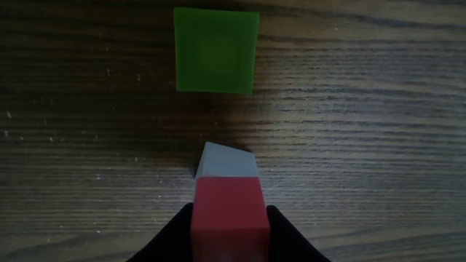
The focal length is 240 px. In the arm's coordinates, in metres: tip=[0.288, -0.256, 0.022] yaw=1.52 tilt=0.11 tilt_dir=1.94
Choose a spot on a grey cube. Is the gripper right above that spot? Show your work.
Grey cube: at (227, 161)
Spot straight below the gripper: (228, 218)
Gap right in the picture ≈ 0.001 m
Gap up in the picture ≈ 0.014 m
Picture right, in the arm's axes = (cos(yaw), sin(yaw)) = (cos(1.52), sin(1.52)) = (0.051, 0.999)
Picture up, in the arm's axes = (-sin(yaw), cos(yaw)) = (-0.999, 0.051)
Move = gap right * picture right + gap up * picture up = 0.001 * (0.051, 0.999) + 0.014 * (-0.999, 0.051) = (-0.014, 0.002) m
Goal = tip + move = (0.288, -0.256) + (-0.014, 0.002) = (0.274, -0.254) m
Distance to move = sqrt((-0.014)^2 + 0.002^2) = 0.014 m
Lined up (within 0.02 m)? 0.014 < 0.02, so yes
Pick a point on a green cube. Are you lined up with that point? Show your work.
Green cube: at (217, 49)
Spot straight below the gripper: (228, 218)
Gap right in the picture ≈ -0.002 m
Gap up in the picture ≈ 0.065 m
Picture right, in the arm's axes = (cos(yaw), sin(yaw)) = (cos(1.52), sin(1.52)) = (0.051, 0.999)
Picture up, in the arm's axes = (-sin(yaw), cos(yaw)) = (-0.999, 0.051)
Move = gap right * picture right + gap up * picture up = -0.002 * (0.051, 0.999) + 0.065 * (-0.999, 0.051) = (-0.065, 0.001) m
Goal = tip + move = (0.288, -0.256) + (-0.065, 0.001) = (0.223, -0.255) m
Distance to move = sqrt((-0.065)^2 + 0.001^2) = 0.065 m
Lined up (within 0.02 m)? 0.065 >= 0.02, so no
